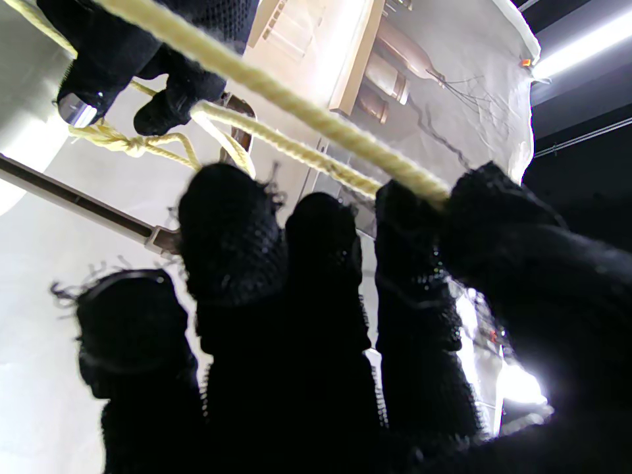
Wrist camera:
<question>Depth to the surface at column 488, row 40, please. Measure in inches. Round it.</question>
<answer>35</answer>
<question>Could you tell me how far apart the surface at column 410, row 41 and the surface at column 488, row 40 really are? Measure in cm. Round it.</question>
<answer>26</answer>
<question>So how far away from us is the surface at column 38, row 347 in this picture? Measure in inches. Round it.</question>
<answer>16</answer>
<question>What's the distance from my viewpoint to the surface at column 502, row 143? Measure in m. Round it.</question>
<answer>0.85</answer>
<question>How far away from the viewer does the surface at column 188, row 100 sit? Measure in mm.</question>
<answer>200</answer>
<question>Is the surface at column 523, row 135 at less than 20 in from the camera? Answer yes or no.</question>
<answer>no</answer>
